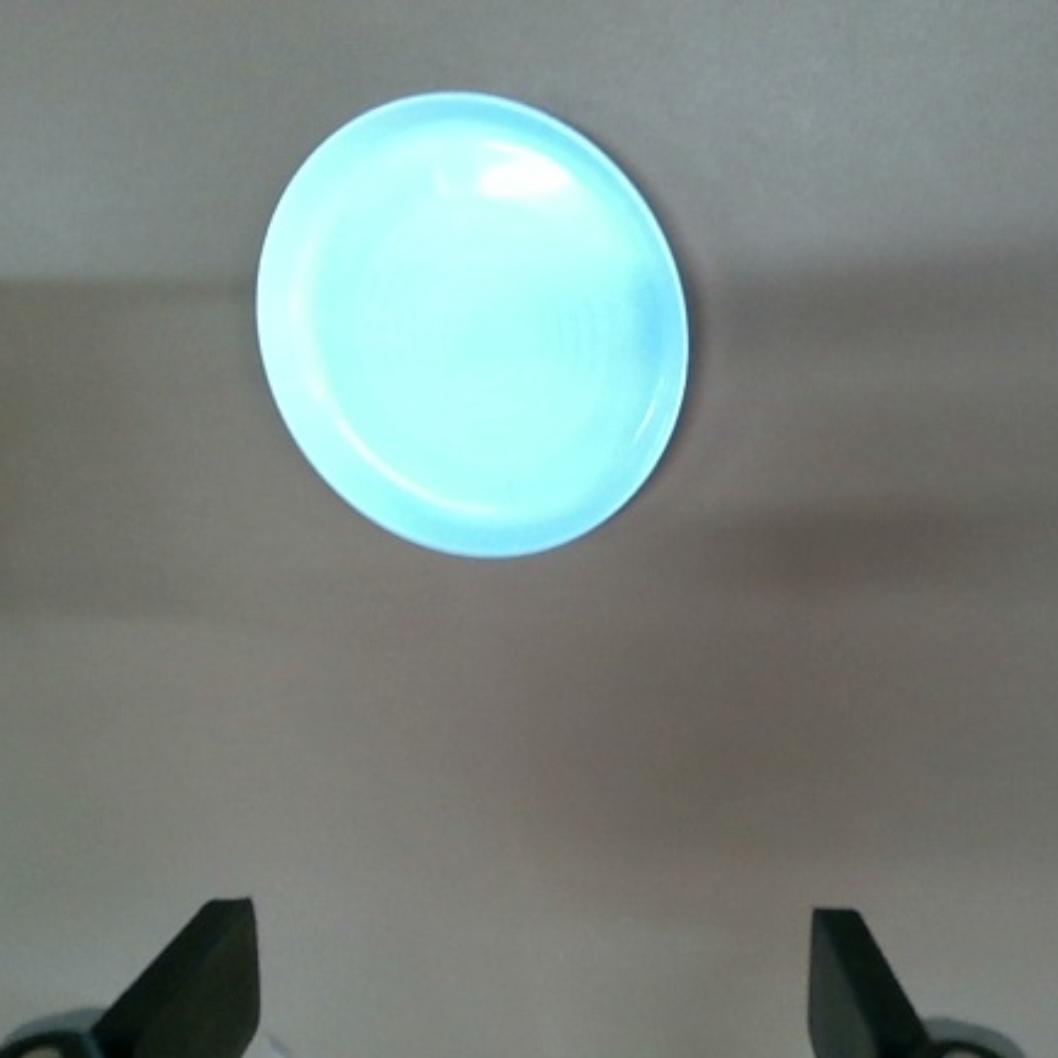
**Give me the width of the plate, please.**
around 7.2 inches

